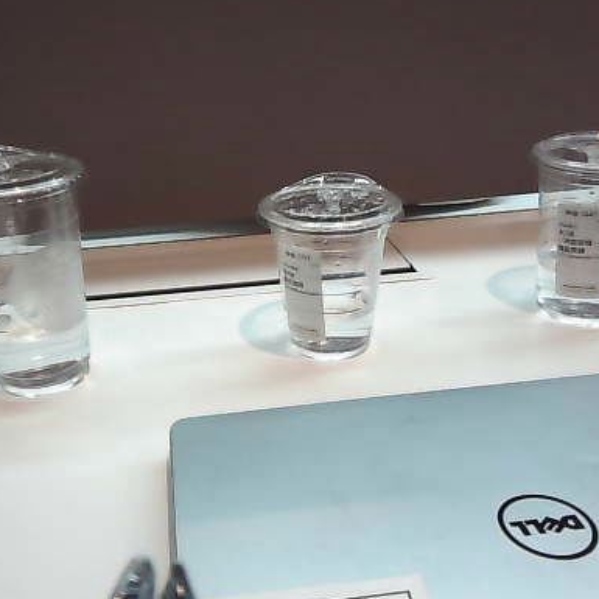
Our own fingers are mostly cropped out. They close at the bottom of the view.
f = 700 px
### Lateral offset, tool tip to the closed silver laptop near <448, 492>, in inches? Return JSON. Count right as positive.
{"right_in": 4.4}

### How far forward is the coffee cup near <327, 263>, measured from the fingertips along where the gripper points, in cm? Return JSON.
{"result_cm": 34.7}

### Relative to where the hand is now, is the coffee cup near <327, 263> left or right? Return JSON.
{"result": "right"}

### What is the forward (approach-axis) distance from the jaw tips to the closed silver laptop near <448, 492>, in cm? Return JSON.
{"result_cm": 18.9}

